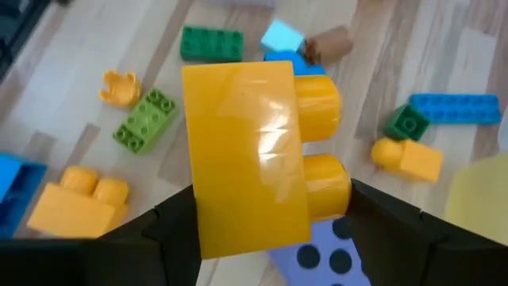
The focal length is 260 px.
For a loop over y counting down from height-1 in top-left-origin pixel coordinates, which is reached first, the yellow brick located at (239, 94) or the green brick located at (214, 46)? the yellow brick
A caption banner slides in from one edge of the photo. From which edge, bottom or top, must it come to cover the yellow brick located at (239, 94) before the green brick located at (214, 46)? bottom
